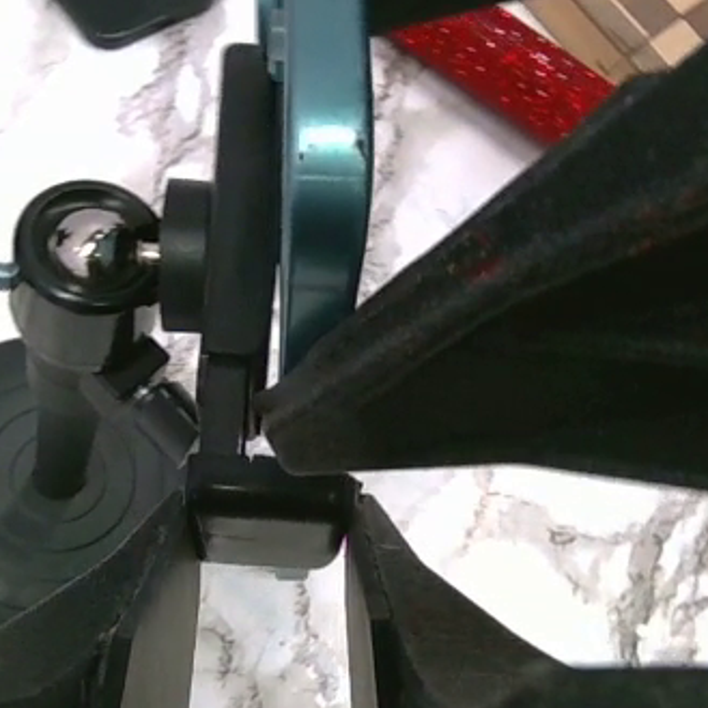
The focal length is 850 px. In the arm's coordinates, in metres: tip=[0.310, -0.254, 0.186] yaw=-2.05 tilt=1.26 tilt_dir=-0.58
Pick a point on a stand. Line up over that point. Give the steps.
Stand: at (29, 489)
Where the gripper would land: (275, 516)
Offset right in the picture ≈ -0.048 m
Offset up in the picture ≈ 0.042 m
Picture right, in the arm's axes = (cos(yaw), sin(yaw)) = (cos(-2.05), sin(-2.05)) = (-0.461, -0.887)
Picture up, in the arm's axes = (-sin(yaw), cos(yaw)) = (0.887, -0.461)
Move = offset right × picture right + offset up × picture up = -0.048 × (-0.461, -0.887) + 0.042 × (0.887, -0.461) = (0.059, 0.023) m
Goal = tip + move = (0.310, -0.254) + (0.059, 0.023) = (0.369, -0.231) m
Distance to move = √(0.059² + 0.023²) = 0.063 m
Lined up before the move (within 0.02 m)? 0.063 ≥ 0.02, so no
